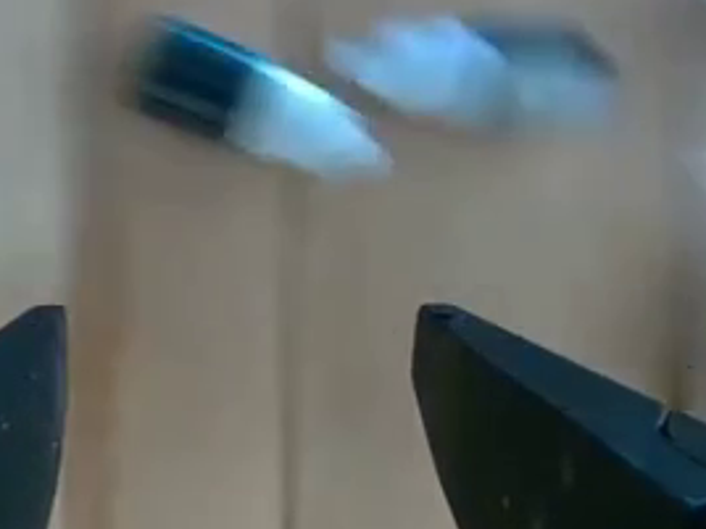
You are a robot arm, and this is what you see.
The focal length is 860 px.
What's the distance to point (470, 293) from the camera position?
18.8 cm
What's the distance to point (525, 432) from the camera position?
8.5 cm
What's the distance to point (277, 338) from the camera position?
17.8 cm
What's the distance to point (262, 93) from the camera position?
16.1 cm
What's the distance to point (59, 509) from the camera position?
16.7 cm
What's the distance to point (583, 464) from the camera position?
7.6 cm
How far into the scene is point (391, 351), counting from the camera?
18.4 cm
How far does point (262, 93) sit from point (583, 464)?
10.4 cm
